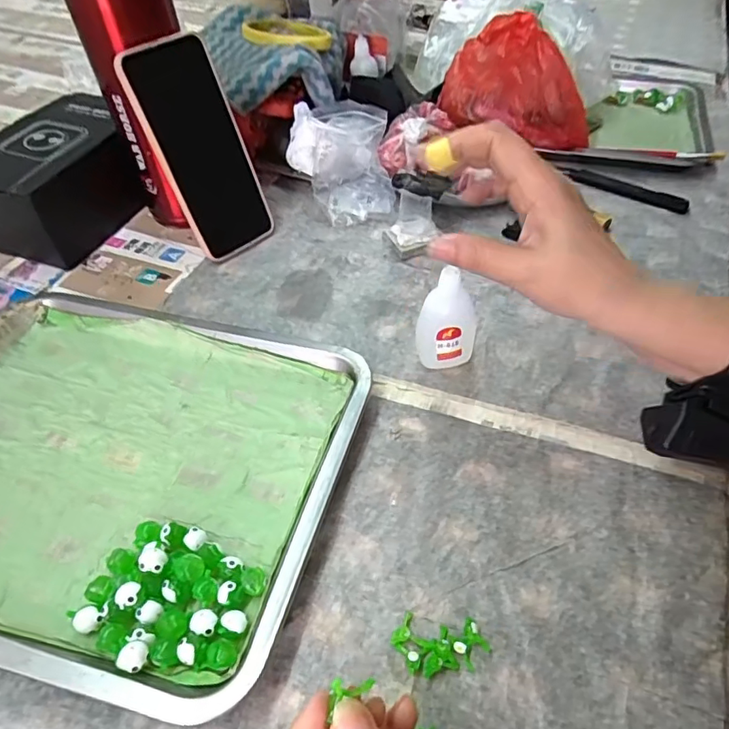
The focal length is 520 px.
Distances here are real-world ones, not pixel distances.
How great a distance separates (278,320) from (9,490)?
9.06 inches

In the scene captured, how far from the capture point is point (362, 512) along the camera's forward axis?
1.066 feet

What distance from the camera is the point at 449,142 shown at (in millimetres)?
282

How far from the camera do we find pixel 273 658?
0.267 m

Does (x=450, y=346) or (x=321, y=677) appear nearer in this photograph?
(x=321, y=677)

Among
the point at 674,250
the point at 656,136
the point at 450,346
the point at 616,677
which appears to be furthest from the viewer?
the point at 656,136

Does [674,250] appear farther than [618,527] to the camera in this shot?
Yes

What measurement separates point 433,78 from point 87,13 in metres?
0.372

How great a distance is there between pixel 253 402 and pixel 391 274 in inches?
7.12

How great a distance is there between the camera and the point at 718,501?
317 millimetres

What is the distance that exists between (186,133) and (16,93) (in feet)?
1.336

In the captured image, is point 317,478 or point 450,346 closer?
point 317,478

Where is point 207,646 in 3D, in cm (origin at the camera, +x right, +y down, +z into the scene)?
(-8.4, 15.3, 26.2)

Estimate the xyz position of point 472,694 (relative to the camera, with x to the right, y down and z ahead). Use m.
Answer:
(0.057, 0.175, 0.249)

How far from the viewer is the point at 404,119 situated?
55.6cm

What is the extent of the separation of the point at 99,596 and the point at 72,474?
0.335 feet

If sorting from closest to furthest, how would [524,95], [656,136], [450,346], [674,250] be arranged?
1. [450,346]
2. [674,250]
3. [524,95]
4. [656,136]

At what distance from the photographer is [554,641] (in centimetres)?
26.4

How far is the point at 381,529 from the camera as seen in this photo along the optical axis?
31.7 centimetres

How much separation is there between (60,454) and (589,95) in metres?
0.677

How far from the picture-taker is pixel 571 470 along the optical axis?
13.41 inches

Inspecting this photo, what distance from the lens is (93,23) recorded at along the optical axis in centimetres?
44.8

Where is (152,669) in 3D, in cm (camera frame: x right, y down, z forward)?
(-11.1, 16.1, 25.5)
